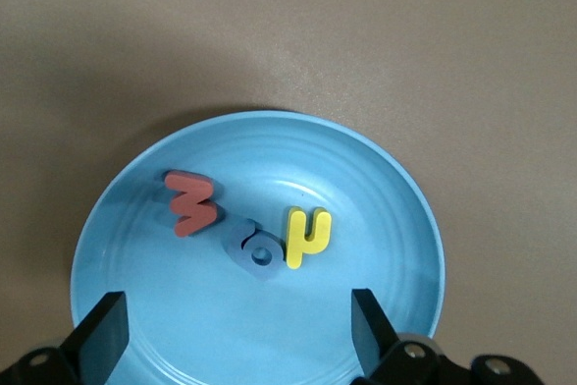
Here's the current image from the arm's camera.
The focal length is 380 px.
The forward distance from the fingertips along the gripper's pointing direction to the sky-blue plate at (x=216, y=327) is 51 mm.
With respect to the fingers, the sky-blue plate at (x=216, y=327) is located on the left.
